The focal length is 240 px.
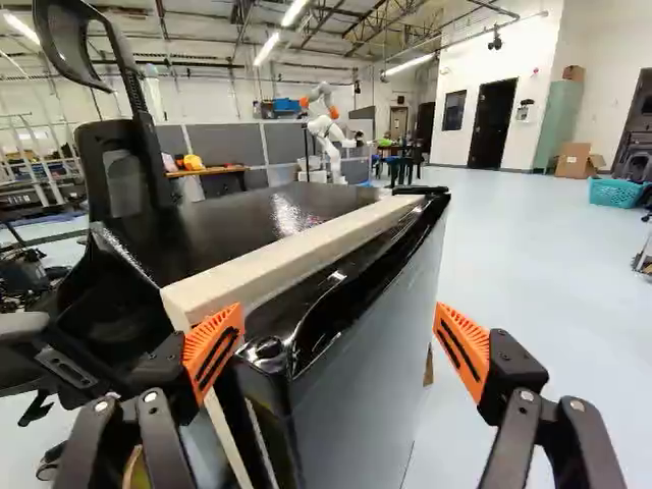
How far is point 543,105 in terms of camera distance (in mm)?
4932

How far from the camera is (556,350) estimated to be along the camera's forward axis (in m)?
1.101

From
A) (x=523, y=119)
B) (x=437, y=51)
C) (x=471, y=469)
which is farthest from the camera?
(x=437, y=51)

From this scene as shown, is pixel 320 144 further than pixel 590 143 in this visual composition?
No

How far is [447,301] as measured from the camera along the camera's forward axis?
1478mm

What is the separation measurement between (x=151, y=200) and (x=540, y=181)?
618.8 cm

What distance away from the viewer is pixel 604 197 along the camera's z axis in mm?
3081

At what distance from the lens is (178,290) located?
0.178 metres

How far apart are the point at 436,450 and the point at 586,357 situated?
0.882 m

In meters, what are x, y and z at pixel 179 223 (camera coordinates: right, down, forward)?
(-0.224, -0.044, 0.348)

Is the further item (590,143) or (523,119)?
(523,119)

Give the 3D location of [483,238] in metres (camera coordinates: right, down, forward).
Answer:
(1.417, -0.151, 2.333)

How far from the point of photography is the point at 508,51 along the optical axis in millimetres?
5152

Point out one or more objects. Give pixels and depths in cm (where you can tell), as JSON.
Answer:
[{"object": "office chair", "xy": [117, 194], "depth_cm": 53.4}, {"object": "pale strip", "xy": [295, 250], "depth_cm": 23.6}, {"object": "fridge door", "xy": [372, 351]}]

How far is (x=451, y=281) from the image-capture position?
1665 mm

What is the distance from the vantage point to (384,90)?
7021mm

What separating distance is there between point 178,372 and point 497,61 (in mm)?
7841

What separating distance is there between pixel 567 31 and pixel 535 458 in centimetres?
739.2
